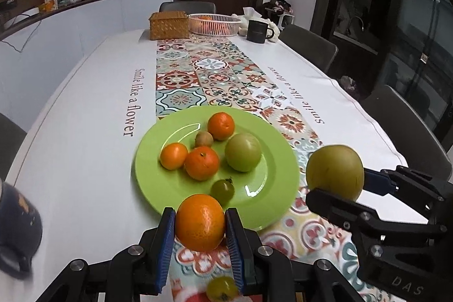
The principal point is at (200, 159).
> What is the 3D position of the dark mug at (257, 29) relative to the camera, given as x, y, z in inches with axes x right, y down, z forward?
(9.4, -21.8, 26.4)
